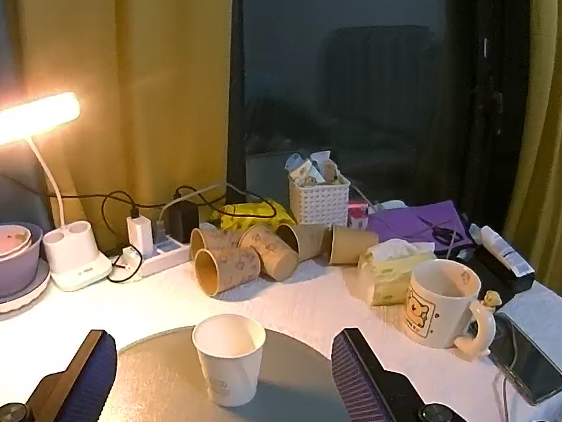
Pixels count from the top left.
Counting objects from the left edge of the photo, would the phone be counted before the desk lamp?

no

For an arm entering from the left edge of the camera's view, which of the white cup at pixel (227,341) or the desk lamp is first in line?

the desk lamp

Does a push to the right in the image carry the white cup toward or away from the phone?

toward

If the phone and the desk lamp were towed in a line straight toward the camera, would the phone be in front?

yes

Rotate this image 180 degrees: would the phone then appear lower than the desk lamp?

no

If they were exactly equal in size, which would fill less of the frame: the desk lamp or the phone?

the desk lamp

